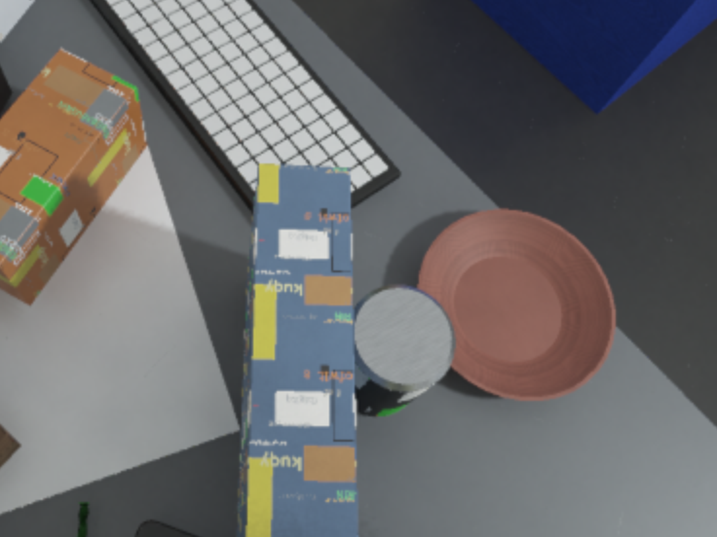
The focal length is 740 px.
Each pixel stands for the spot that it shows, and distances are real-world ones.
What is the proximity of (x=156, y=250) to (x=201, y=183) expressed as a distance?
0.074 m

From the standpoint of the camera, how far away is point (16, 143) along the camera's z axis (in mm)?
518

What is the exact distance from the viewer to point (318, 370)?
15.61 inches

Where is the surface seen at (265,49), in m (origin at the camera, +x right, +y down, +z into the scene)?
(-0.087, -0.207, 0.680)

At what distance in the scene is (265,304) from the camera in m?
0.404

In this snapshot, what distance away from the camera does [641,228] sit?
59.73 inches

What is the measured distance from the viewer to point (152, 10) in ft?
2.206

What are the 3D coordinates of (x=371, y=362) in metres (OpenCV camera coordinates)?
(0.007, 0.061, 0.494)

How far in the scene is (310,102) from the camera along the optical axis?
0.669 meters

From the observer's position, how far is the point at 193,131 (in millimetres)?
641

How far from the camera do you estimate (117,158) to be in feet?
1.929

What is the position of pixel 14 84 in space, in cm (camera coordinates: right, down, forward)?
(-31.5, -16.9, 64.0)

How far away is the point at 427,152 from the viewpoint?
68.7 centimetres
